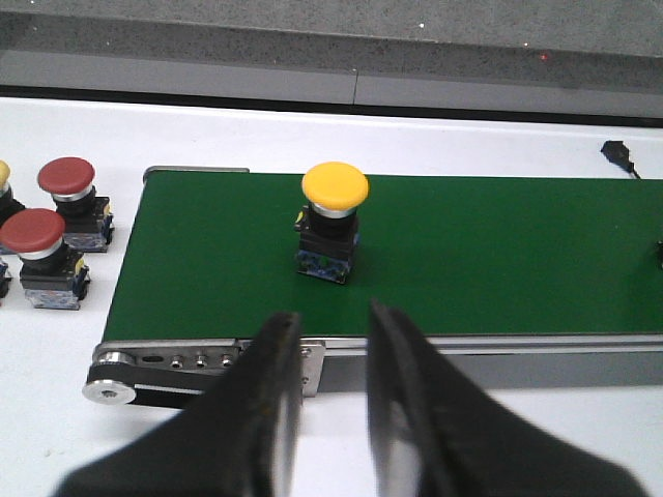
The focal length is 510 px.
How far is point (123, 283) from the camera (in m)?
0.318
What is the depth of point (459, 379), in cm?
8.4
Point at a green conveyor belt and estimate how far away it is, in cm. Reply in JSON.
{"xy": [480, 256], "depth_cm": 35.9}
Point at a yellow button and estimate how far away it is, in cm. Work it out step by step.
Position in the image: (335, 185)
Edge pixels: (301, 185), (368, 185)
Size in the image = 368 - 301 = 67 px
True size ~ 3.7 cm
Distance = focal length * true size / size in the image = 510 * 3.7 / 67 = 28.2 cm
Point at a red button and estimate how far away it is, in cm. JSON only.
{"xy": [67, 175], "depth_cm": 36.9}
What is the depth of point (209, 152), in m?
0.516
